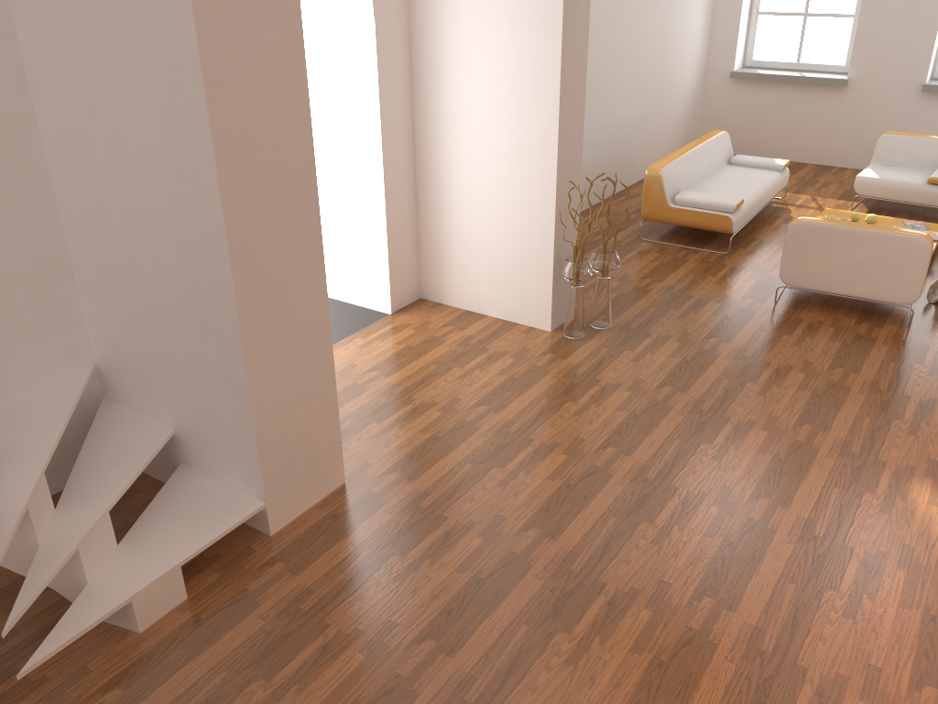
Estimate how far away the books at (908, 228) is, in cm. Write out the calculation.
Endpoints: (894, 227), (929, 229)
Actual size ≈ 30.1 cm
Apparent size = sqrt((929 - 894)^2 + (229 - 227)^2) = 35 px
Focal length ≈ 810 px
Distance = focal length * actual size / apparent size = 810 * 30.1 / 35 = 696.6 cm
